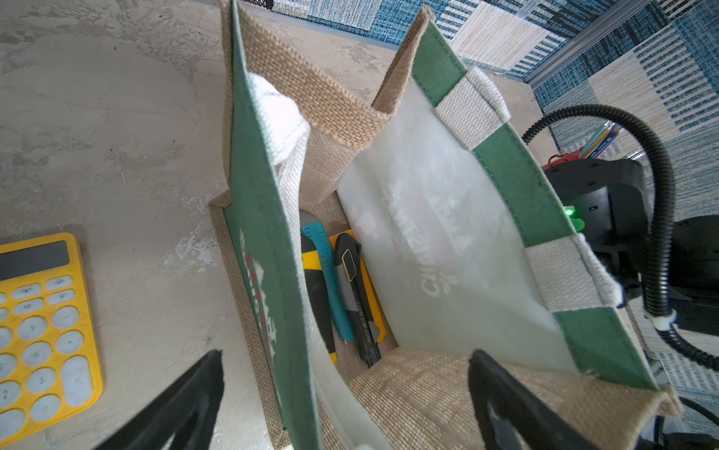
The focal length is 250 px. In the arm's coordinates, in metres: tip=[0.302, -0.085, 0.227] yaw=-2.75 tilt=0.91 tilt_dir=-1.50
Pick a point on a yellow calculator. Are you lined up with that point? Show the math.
Yellow calculator: at (51, 380)
Going straight down, the gripper lands at: (274, 337)
Error right in the image ≈ -0.169 m
Error up in the image ≈ -0.027 m
Image right, in the arm's axes = (cos(yaw), sin(yaw)) = (cos(-2.75), sin(-2.75)) = (-0.924, -0.382)
Image up, in the arm's axes = (-sin(yaw), cos(yaw)) = (0.382, -0.924)
Move = error right * image right + error up * image up = -0.169 * (-0.924, -0.382) + (-0.027) * (0.382, -0.924) = (0.146, 0.090) m
Goal = tip + move = (0.302, -0.085) + (0.146, 0.090) = (0.448, 0.005) m
Length of the move = sqrt(0.146^2 + 0.090^2) = 0.172 m
Lined up (within 0.02 m)? 0.172 >= 0.02, so no
